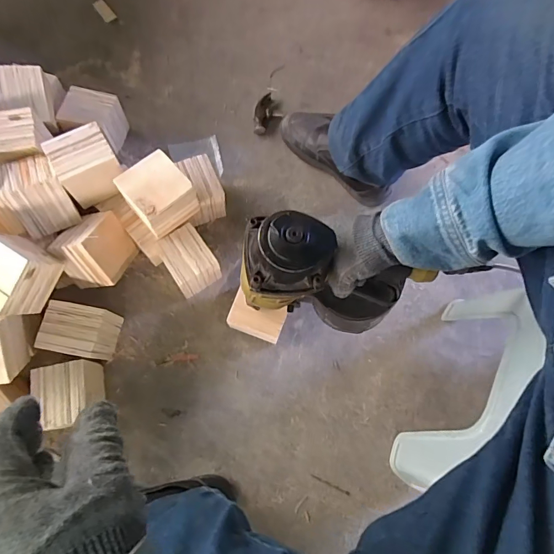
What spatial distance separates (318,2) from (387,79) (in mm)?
538

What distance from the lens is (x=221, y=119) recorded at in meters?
0.86

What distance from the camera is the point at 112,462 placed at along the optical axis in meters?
0.21

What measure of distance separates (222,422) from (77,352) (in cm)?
27.2

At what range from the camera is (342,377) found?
2.359 feet

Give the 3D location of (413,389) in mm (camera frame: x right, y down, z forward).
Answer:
(254, 211, 725)

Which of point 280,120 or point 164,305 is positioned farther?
point 280,120

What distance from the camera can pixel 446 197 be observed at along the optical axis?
382mm

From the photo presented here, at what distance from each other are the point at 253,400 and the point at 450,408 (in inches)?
14.25

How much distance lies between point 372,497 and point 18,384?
60.8cm

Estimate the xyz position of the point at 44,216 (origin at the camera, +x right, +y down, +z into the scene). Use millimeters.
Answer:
(-379, -98, 632)

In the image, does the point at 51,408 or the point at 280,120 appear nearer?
the point at 51,408

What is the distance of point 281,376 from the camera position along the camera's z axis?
2.349 feet

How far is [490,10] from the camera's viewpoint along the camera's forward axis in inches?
15.10

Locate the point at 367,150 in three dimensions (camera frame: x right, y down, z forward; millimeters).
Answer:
(160, -223, 684)

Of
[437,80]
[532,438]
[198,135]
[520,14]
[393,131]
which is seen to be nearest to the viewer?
[532,438]

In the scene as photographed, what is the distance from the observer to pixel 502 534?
0.867ft

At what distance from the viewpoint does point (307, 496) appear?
66.4cm

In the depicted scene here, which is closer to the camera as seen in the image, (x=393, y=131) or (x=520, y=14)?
(x=520, y=14)

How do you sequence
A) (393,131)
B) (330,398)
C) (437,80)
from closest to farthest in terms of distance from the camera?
(437,80) → (393,131) → (330,398)

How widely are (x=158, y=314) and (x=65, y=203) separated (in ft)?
0.81

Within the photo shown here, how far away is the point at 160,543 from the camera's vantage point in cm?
45.5

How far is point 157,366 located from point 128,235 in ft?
0.80
